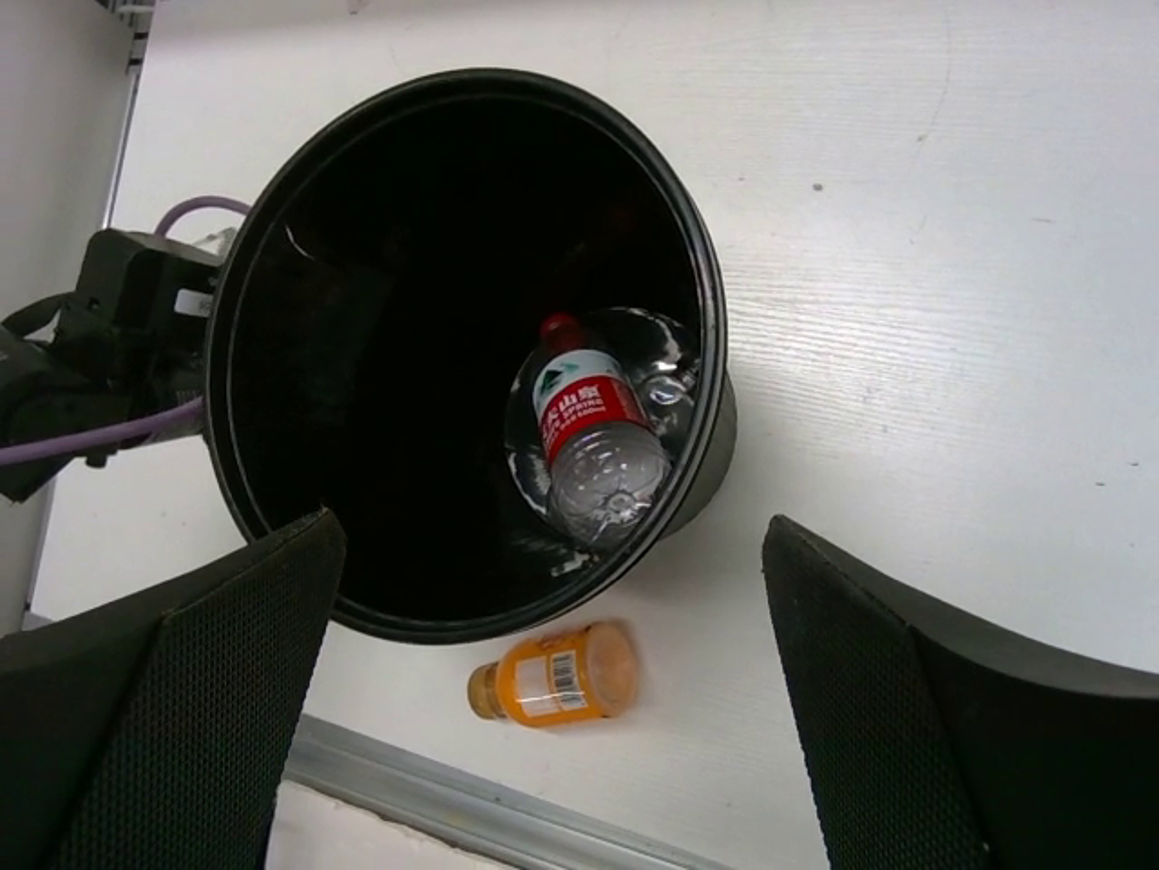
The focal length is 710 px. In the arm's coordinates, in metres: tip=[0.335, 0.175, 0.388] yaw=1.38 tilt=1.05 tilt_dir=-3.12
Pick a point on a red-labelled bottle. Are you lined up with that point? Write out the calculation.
Red-labelled bottle: pixel (605, 454)
Where the gripper would land if lowered straight down: (668, 529)
Offset right in the picture ≈ -0.054 m
Offset up in the picture ≈ 0.038 m
Picture right, in the arm's axes = (cos(yaw), sin(yaw)) = (cos(1.38), sin(1.38)) = (0.190, 0.982)
Picture up, in the arm's axes = (-sin(yaw), cos(yaw)) = (-0.982, 0.190)
Move = offset right * picture right + offset up * picture up = -0.054 * (0.190, 0.982) + 0.038 * (-0.982, 0.190) = (-0.048, -0.046) m
Target = tip + move = (0.335, 0.175) + (-0.048, -0.046) = (0.287, 0.129) m
Distance to move = sqrt((-0.048)^2 + (-0.046)^2) = 0.066 m
Lined up (within 0.02 m)? 0.066 >= 0.02, so no
